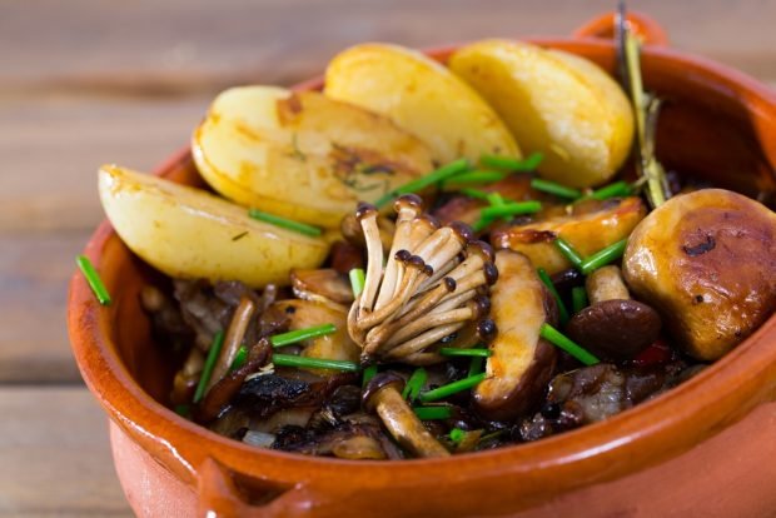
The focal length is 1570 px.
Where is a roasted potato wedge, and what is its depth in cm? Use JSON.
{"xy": [302, 154], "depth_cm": 42.4}
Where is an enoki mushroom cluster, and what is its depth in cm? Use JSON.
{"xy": [419, 285], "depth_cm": 35.1}
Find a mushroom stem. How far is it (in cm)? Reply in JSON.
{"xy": [371, 255], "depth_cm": 36.0}
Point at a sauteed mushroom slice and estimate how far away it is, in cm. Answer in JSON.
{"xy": [516, 342], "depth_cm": 34.4}
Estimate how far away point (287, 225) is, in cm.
41.1
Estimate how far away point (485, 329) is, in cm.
34.5
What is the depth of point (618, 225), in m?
0.38
